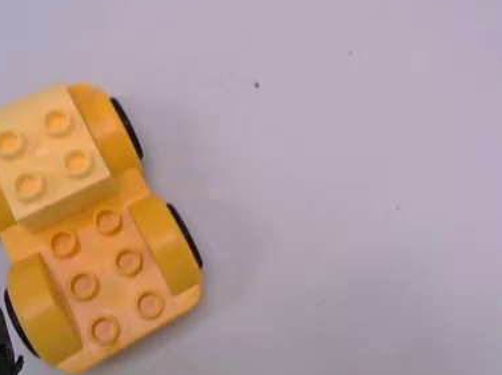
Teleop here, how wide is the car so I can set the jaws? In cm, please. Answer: Roughly 5.1 centimeters
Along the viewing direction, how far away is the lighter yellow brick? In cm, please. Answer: Roughly 16.7 centimeters
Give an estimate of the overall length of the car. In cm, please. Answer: Roughly 8.9 centimeters
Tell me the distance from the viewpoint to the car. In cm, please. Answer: Roughly 17.5 centimeters
